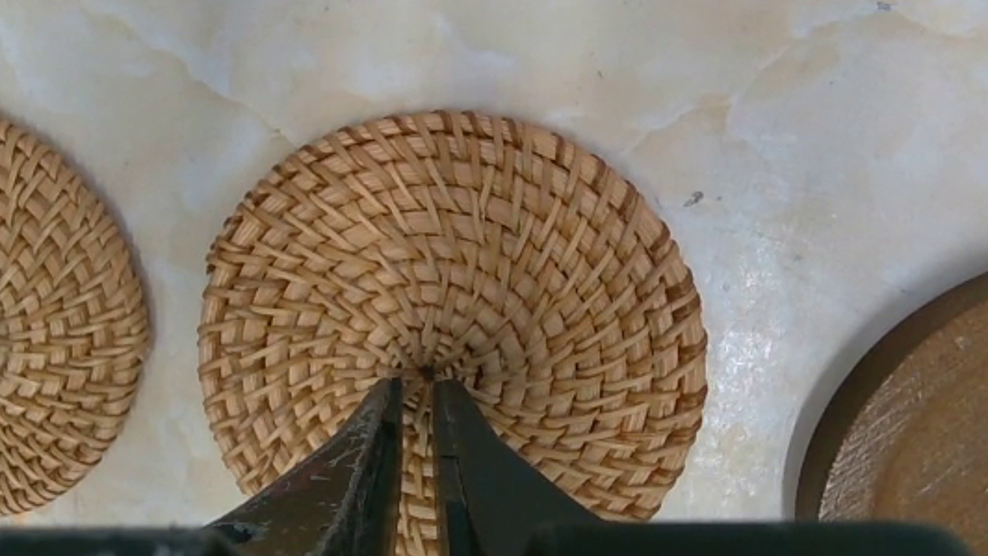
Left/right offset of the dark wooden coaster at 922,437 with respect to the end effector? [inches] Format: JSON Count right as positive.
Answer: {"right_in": 3.7}
